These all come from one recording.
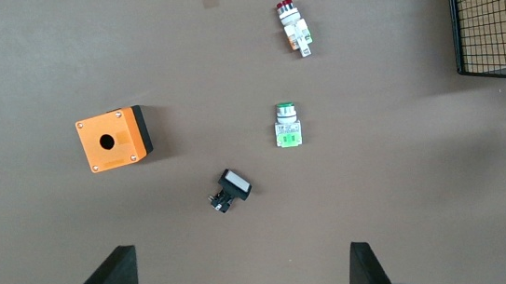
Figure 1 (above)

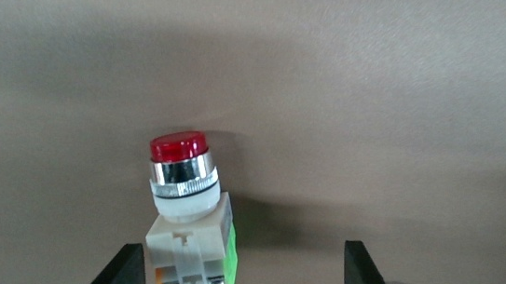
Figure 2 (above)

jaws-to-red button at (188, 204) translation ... 2.3 cm to the left, 2.7 cm up and 1.3 cm back.
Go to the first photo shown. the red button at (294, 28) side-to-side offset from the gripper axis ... 4.5 cm to the right.
